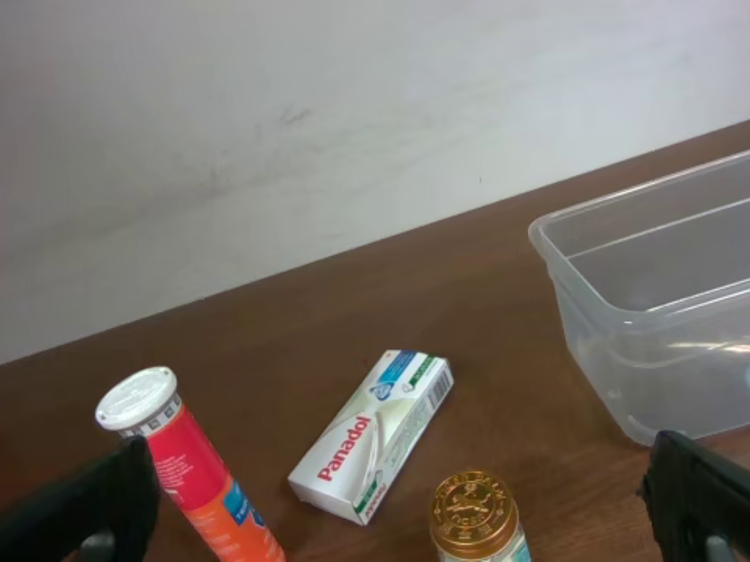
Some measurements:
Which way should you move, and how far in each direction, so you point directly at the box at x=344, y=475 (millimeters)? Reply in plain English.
35 millimeters to the left and 153 millimeters down, then it's aligned.
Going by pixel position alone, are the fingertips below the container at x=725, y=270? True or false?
True.
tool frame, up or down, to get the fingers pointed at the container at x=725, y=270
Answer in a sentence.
In the gripper's frame, pointing straight at the container at x=725, y=270 requires the gripper to move down.
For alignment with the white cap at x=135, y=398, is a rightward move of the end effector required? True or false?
false
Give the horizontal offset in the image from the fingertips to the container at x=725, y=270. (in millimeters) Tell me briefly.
Probably 226 millimeters to the right.
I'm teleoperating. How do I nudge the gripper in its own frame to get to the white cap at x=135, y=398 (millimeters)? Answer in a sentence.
Measured from the fingertips in the gripper's own frame, the white cap at x=135, y=398 lies 108 millimeters to the left, 59 millimeters down and 90 millimeters forward.
